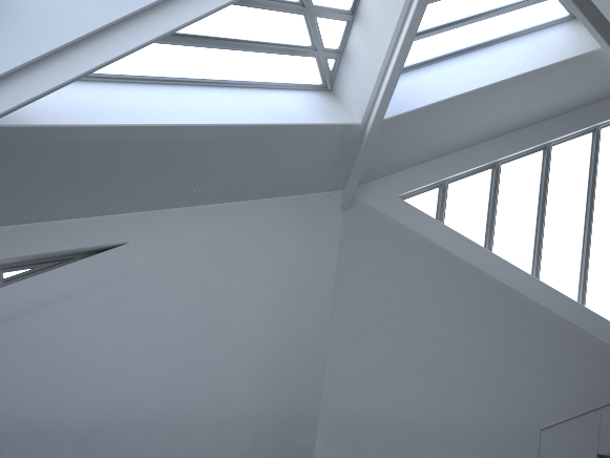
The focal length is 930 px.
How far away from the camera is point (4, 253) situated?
14009mm

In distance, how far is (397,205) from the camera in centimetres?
2097

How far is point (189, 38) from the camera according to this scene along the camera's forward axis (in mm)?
15308

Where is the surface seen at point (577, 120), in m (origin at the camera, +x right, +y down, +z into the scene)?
(6.57, -2.62, 22.20)

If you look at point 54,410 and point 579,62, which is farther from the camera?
point 579,62

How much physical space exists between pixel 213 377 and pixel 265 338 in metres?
1.61

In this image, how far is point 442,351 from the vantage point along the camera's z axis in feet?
67.9

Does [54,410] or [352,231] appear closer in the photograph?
[54,410]

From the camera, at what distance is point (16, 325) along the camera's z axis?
1387 centimetres

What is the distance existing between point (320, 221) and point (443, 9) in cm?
502

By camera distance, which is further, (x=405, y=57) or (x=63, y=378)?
(x=405, y=57)

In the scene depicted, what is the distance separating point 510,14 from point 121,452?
1205 centimetres

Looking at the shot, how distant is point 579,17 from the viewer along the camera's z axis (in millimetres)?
18725

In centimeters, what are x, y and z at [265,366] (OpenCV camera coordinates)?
(-79, 272, 1847)

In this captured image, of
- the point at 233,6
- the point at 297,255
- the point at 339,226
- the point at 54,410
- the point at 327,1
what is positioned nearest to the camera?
the point at 54,410

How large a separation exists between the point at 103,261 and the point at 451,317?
872 centimetres

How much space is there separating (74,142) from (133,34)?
6.86 feet

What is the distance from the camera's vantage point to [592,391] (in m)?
21.3

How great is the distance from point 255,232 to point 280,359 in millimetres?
2688

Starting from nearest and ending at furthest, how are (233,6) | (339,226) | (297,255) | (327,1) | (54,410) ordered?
(54,410) → (233,6) → (327,1) → (297,255) → (339,226)

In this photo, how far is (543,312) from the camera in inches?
840

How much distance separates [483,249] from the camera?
2124cm

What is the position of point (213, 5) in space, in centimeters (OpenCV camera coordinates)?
(-121, -299, 1288)
